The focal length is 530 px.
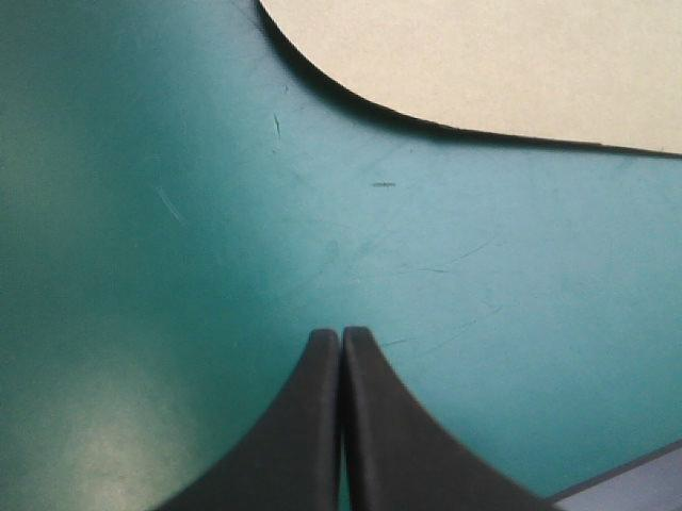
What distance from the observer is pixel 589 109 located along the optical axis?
0.228 meters

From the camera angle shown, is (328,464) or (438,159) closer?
(328,464)

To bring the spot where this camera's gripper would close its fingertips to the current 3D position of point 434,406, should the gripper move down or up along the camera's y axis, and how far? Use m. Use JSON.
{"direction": "down", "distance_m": 0.035}

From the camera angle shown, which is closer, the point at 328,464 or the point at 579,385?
the point at 328,464

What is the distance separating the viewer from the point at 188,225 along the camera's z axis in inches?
8.34

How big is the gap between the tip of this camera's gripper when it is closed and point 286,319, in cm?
8.7

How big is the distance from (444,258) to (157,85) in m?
0.141

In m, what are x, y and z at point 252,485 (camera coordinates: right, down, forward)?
(-0.010, 0.030, 0.063)

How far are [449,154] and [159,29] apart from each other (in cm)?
13.6

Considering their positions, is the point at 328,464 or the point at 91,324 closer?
the point at 328,464

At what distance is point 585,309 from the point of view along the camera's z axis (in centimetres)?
20.8

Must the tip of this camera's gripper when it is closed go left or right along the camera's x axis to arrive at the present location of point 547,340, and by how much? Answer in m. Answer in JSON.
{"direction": "right", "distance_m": 0.080}

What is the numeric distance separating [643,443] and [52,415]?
8.55 inches

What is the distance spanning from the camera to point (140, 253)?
0.208 m

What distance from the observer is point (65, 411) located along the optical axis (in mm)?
195

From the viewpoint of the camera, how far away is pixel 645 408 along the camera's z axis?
0.655 ft

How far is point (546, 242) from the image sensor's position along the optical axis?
8.42 inches

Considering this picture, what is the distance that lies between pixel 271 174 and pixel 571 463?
0.158 metres

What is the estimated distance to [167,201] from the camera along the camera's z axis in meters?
0.214

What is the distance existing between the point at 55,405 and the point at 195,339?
54 millimetres

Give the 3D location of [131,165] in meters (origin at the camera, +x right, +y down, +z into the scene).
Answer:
(-0.084, -0.026, 0.217)

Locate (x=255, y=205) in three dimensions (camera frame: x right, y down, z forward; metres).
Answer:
(-0.033, -0.010, 0.214)

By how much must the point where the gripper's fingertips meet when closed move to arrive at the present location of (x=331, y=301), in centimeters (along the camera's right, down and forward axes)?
(-0.3, -0.3, 8.6)

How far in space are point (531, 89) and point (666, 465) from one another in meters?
0.155

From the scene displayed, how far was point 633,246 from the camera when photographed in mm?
215
